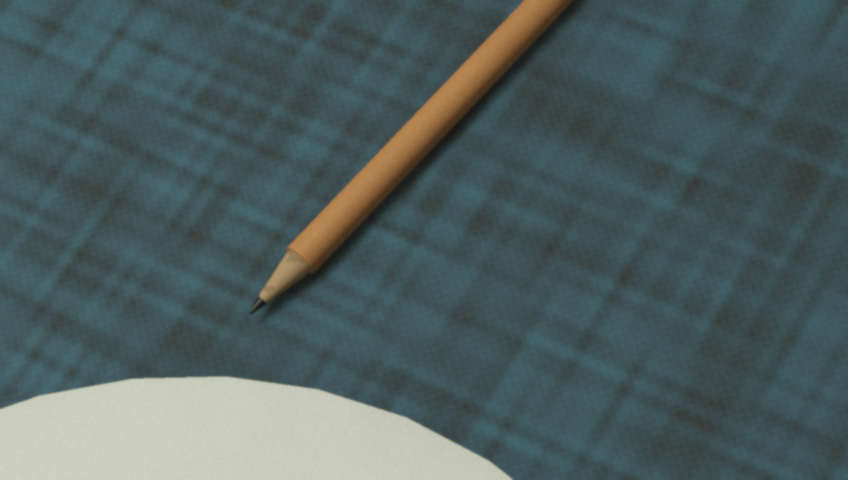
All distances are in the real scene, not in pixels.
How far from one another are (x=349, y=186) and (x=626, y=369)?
8.1 centimetres

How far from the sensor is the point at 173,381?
24.39 inches

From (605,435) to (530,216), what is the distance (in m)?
0.06

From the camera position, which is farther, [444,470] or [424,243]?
[424,243]

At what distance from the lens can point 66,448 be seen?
617 mm

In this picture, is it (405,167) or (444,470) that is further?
(405,167)

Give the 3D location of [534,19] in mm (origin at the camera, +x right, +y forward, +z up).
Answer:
(27, 662, 53)

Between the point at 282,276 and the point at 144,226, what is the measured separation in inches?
1.67

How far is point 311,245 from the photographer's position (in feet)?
2.10

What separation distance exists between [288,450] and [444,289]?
5.7 centimetres

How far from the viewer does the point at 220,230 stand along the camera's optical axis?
655 millimetres

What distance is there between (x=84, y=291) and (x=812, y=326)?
17.3 centimetres

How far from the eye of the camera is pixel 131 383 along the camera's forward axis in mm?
621

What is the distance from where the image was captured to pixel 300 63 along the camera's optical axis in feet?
2.22

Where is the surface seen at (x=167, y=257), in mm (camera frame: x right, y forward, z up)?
(-61, 654, -4)

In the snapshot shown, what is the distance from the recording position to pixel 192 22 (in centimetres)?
68.8

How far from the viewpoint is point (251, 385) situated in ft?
2.02

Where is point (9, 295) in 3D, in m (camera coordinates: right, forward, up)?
(-0.099, 0.656, -0.013)

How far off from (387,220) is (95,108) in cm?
8.4

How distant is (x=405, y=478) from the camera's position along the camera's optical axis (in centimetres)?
59.9
